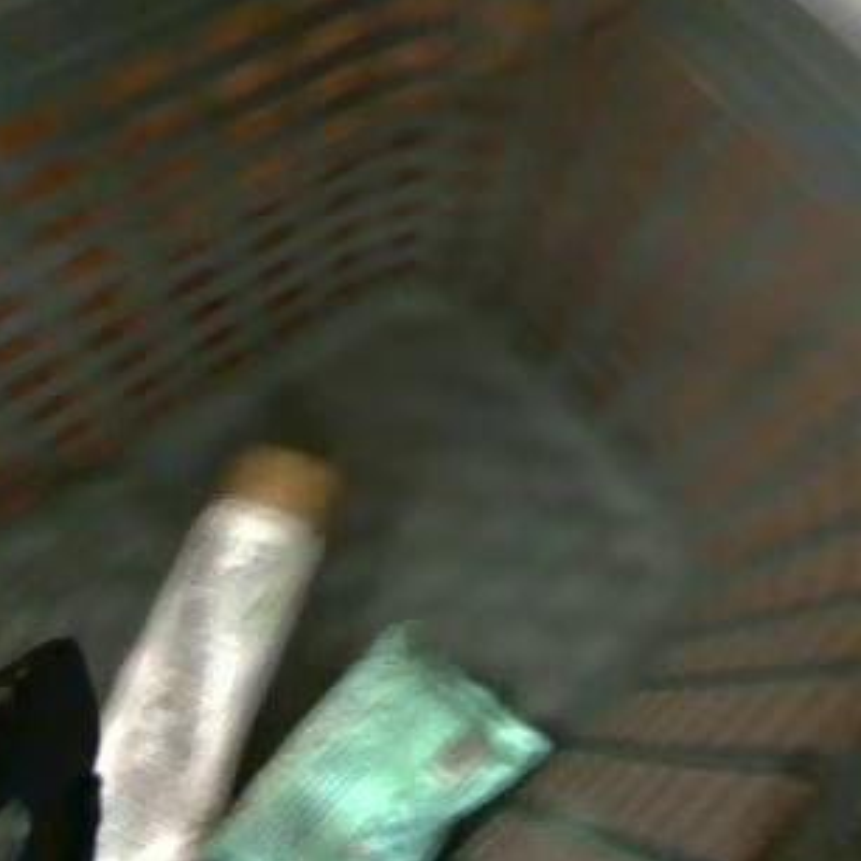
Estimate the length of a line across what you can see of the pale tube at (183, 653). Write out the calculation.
Real size ≈ 5.2 cm
Endpoints: (137, 635), (268, 686)
Size in the image = √((268 − 137)² + (686 − 635)²) = 141 px
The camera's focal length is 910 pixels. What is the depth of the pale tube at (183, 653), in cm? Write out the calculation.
Distance = focal length × real size ÷ size in the image = 910 × 5.2 ÷ 141 = 33.6 cm
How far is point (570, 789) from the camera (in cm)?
33.9
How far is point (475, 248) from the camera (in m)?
0.444
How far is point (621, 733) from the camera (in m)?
0.359
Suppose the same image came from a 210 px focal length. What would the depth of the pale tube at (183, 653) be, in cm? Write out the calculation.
Distance = focal length × real size ÷ size in the image = 210 × 5.2 ÷ 141 = 7.7 cm
